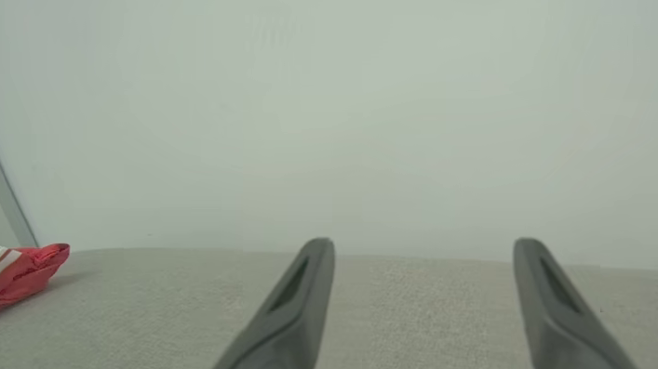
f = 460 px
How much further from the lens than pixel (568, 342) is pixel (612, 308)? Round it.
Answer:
10 inches, approximately.
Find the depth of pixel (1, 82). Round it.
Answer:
Pixel (1, 82) sits about 38 inches away.
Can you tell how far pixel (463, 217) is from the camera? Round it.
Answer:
I'd estimate 25 inches.
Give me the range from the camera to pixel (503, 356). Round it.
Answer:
Its depth is about 12 inches.
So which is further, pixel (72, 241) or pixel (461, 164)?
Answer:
Looks like pixel (72, 241).
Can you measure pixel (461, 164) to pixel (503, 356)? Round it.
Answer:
Around 14 inches, point to point.
